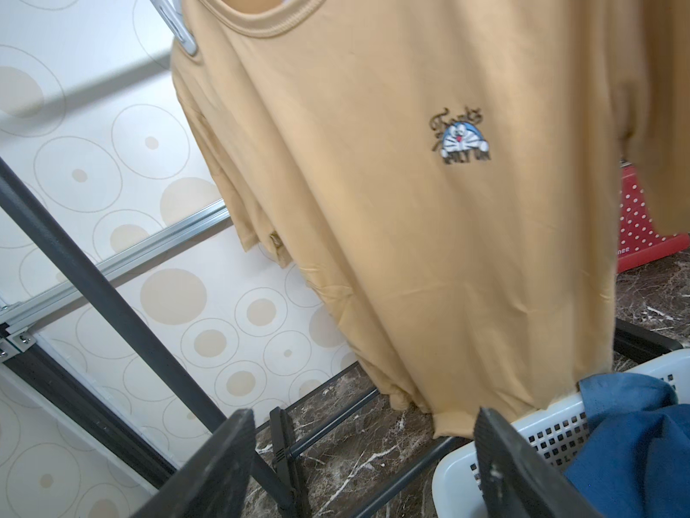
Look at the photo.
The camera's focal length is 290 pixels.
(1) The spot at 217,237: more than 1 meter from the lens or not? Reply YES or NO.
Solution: NO.
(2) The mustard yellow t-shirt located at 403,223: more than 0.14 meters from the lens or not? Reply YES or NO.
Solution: YES.
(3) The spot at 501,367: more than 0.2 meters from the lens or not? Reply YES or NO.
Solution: YES.
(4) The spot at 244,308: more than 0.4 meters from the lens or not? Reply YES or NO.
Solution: YES.
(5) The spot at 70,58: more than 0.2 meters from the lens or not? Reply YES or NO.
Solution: YES.
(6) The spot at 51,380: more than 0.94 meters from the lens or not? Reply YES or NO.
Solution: NO.
